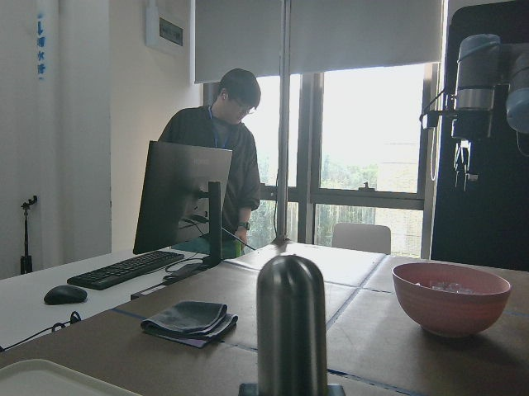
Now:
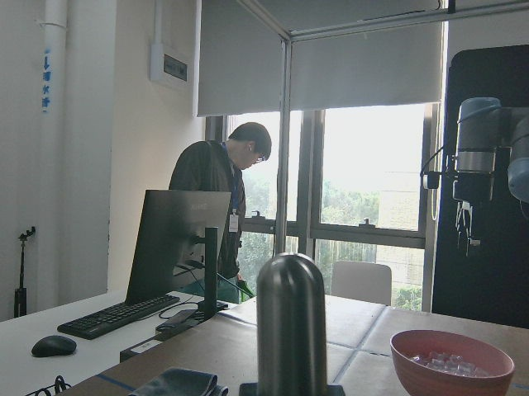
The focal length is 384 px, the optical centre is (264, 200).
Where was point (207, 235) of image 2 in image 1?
[211, 189]
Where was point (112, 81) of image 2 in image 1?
[108, 45]
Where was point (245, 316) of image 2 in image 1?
[251, 264]
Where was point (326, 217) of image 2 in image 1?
[325, 182]
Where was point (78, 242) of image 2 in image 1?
[80, 209]
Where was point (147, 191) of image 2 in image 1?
[151, 143]
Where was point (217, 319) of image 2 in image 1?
[223, 266]
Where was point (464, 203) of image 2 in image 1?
[463, 141]
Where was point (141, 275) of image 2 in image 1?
[148, 224]
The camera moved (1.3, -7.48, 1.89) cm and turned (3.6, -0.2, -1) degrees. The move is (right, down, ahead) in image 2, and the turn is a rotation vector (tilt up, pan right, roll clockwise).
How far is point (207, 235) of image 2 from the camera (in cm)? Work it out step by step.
Match in image 1: (211, 189)
Lens distortion: small
Without the rotation = (211, 189) rotated by (-3.6, 0.2, 1) degrees = (212, 212)
Disparity in y = 212 - 235 = -23 px
Pixels from centre = 212 - 200 = 12 px
Depth = (focal length * move down - pixels from centre * move ahead) / disparity = (384 * (-7.48) - 12 * 1.89) / (-23) = (-2872.32 - 22.68) / (-23) = -2895 / (-23) = 125.9 cm
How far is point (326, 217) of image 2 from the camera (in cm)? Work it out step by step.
Match in image 1: (325, 182)
Lens distortion: small
Without the rotation = (325, 182) rotated by (-3.6, 0.2, 1) degrees = (326, 207)
Disparity in y = 207 - 217 = -10 px
Pixels from centre = 207 - 200 = 7 px
Depth = (focal length * move down - pixels from centre * move ahead) / disparity = (384 * (-7.48) - 7 * 1.89) / (-10) = (-2872.32 - 13.23) / (-10) = -2885.55 / (-10) = 288.6 cm
